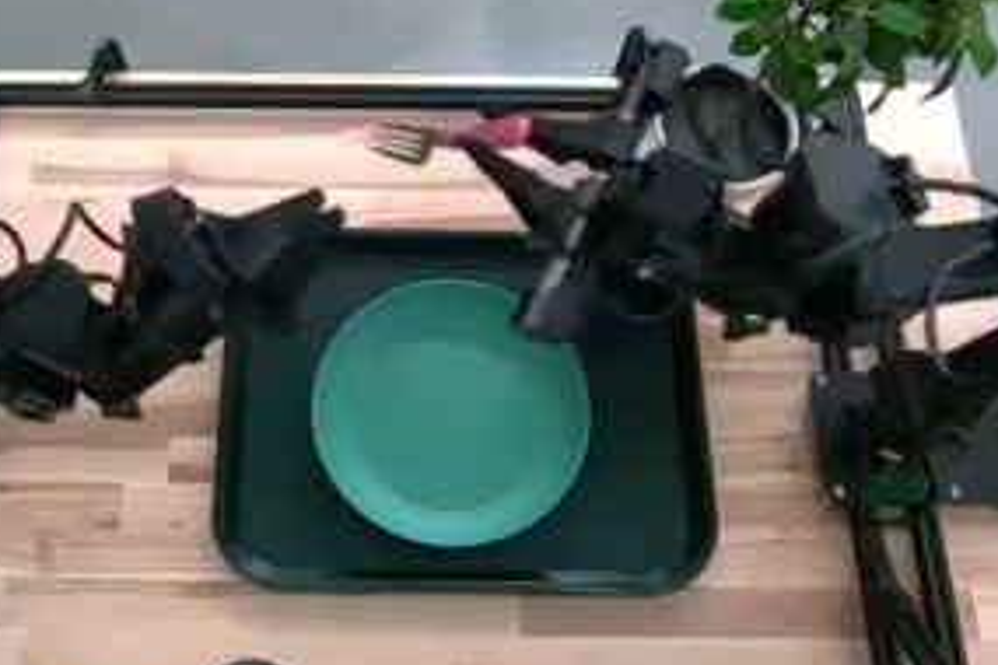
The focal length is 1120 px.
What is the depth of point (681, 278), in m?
0.563
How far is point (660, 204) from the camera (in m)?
0.557
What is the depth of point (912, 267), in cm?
64.4
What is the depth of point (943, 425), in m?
0.885
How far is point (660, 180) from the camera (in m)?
0.559
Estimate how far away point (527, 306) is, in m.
0.650
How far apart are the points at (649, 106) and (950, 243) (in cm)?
19.8
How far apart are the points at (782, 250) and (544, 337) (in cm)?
13.3
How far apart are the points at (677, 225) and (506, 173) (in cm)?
10.3
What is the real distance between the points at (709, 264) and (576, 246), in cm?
7.3
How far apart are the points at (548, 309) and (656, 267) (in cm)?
6.4
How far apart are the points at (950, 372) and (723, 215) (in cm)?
38.5
